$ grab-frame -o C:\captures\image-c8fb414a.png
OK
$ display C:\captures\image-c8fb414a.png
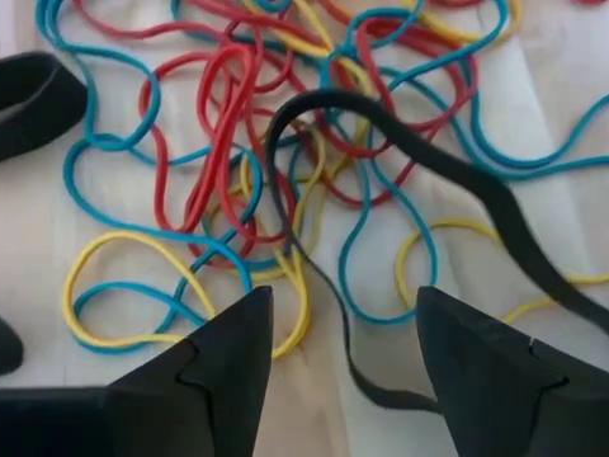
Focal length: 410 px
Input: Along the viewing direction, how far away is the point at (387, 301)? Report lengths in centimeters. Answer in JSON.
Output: {"result_cm": 13.2}
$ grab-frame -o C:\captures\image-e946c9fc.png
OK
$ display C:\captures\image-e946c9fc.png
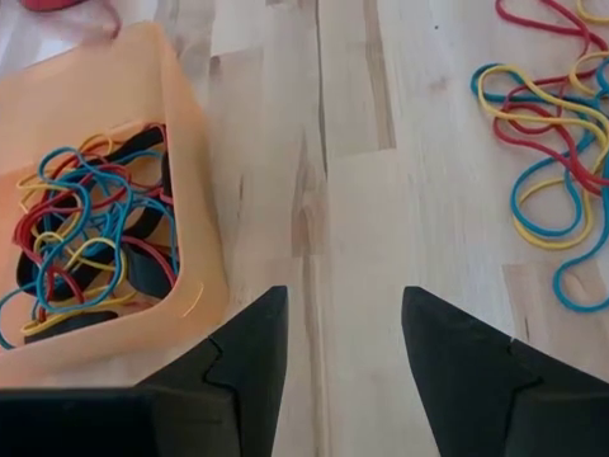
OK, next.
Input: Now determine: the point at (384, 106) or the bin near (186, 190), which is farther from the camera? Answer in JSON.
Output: {"result": "point at (384, 106)"}
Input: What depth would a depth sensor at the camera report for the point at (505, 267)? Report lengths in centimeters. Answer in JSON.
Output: {"result_cm": 20.2}
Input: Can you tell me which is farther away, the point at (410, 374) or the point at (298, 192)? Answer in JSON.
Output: {"result": "point at (298, 192)"}
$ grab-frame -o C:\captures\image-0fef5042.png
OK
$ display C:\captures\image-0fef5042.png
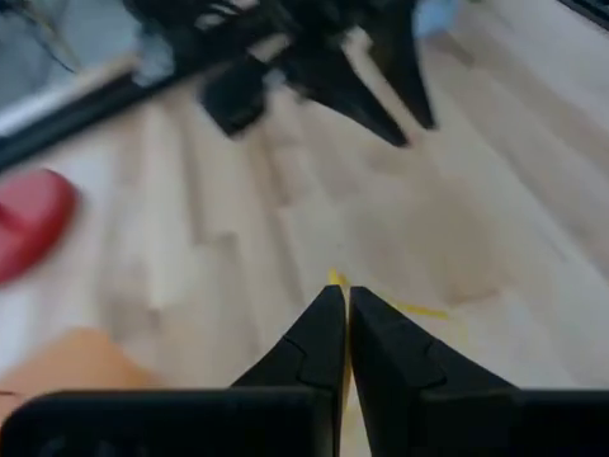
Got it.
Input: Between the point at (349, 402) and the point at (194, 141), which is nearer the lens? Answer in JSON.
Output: {"result": "point at (349, 402)"}
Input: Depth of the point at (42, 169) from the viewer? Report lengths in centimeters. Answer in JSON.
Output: {"result_cm": 47.6}
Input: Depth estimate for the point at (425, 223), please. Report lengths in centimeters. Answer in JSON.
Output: {"result_cm": 29.8}
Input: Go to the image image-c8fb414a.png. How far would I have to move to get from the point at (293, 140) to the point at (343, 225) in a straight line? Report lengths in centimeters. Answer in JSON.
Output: {"result_cm": 3.4}
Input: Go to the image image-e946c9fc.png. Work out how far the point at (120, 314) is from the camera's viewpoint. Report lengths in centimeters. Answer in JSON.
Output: {"result_cm": 23.5}
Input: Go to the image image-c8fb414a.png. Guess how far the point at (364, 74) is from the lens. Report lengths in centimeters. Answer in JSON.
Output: {"result_cm": 13.9}
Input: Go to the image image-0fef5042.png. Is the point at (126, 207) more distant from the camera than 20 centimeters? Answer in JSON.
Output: {"result": true}
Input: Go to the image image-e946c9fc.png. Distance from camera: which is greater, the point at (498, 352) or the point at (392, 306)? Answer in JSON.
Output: {"result": "point at (392, 306)"}
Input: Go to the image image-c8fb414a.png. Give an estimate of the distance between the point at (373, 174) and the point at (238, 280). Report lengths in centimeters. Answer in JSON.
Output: {"result_cm": 5.8}
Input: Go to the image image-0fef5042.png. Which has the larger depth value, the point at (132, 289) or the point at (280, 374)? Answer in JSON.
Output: {"result": "point at (132, 289)"}
